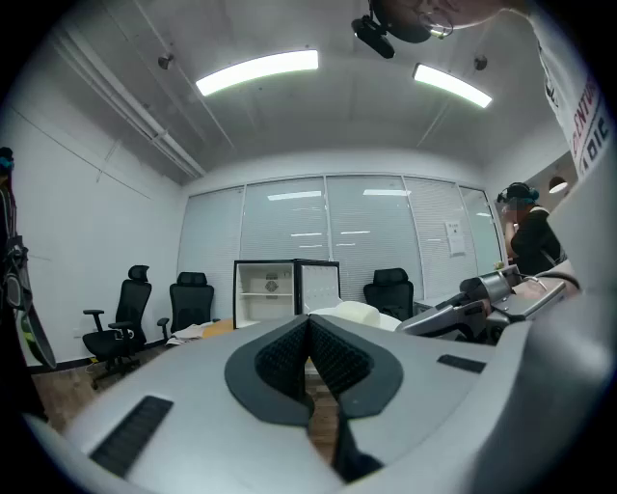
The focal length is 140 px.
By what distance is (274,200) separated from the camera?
1.768 metres

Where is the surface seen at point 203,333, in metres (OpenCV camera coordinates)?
(-0.656, 0.560, 0.717)

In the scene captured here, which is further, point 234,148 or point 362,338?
point 234,148

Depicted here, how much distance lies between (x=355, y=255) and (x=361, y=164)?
50.22 inches

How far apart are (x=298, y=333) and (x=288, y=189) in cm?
188.4

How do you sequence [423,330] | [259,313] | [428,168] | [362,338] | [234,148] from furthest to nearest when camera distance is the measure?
[234,148] → [428,168] → [259,313] → [423,330] → [362,338]

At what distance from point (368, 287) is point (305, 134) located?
2372mm

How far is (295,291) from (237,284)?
1.223ft

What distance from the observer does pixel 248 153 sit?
200.5cm

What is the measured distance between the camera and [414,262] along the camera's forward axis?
1448 millimetres

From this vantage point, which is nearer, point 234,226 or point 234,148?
point 234,226

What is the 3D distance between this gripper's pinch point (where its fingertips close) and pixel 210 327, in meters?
1.112

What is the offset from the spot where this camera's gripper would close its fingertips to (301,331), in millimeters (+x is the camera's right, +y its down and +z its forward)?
(-13, 8, -16)

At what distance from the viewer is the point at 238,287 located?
85.1cm

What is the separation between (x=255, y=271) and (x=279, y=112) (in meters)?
2.478

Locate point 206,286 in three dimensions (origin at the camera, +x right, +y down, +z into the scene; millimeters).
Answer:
(-1186, 486, 1471)

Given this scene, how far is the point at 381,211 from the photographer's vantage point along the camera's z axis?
1.621 meters

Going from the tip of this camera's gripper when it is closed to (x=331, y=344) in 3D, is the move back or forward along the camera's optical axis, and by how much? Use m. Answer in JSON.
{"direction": "back", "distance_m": 0.032}

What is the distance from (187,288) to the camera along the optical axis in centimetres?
132.4

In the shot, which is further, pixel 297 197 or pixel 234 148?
pixel 234 148

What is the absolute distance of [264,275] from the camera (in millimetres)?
1055

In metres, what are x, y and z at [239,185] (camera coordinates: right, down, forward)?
(-0.965, -0.833, 1.859)

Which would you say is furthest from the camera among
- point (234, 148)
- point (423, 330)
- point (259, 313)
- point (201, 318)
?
point (234, 148)

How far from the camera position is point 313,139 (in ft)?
6.451

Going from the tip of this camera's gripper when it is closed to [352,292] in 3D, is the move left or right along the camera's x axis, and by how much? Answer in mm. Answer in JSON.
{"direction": "right", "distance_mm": 452}

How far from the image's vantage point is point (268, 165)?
190.7cm

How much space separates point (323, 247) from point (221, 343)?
152.8cm
